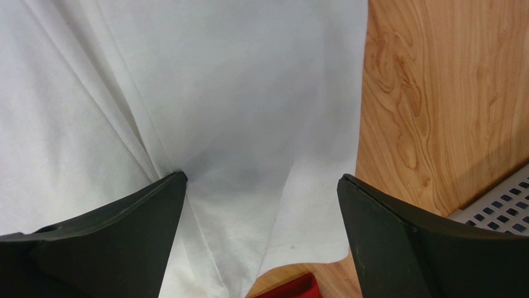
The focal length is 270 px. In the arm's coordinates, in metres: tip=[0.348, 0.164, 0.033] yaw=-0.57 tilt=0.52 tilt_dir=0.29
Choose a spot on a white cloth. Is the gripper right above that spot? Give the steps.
White cloth: at (186, 74)
Spot straight below the gripper: (250, 164)
Error right in the picture ≈ -0.029 m
Error up in the picture ≈ 0.057 m
Picture right, in the arm's axes = (cos(yaw), sin(yaw)) = (cos(-0.57), sin(-0.57)) = (0.842, -0.540)
Picture up, in the arm's axes = (-sin(yaw), cos(yaw)) = (0.540, 0.842)
Move = error right × picture right + error up × picture up = -0.029 × (0.842, -0.540) + 0.057 × (0.540, 0.842) = (0.006, 0.064) m
New position = tip + move = (0.348, 0.164) + (0.006, 0.064) = (0.354, 0.228) m
Length of the move = √(0.006² + 0.064²) = 0.064 m
Lined up (within 0.02 m)? 0.064 ≥ 0.02, so no
